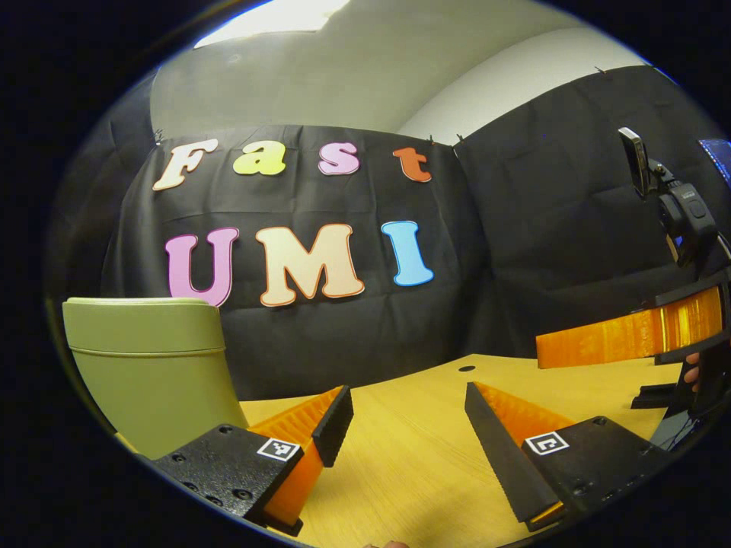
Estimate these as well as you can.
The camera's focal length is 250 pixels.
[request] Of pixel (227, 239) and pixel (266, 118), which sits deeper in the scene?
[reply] pixel (266, 118)
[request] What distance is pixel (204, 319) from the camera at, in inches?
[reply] approximately 6.1 inches
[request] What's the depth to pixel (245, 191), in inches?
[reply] approximately 30.4 inches
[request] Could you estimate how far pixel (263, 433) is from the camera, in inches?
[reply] approximately 3.2 inches
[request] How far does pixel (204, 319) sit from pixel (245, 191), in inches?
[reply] approximately 31.4 inches
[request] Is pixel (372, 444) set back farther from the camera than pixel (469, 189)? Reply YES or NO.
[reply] NO
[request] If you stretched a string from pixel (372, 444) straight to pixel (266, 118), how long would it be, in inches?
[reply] approximately 106.2 inches
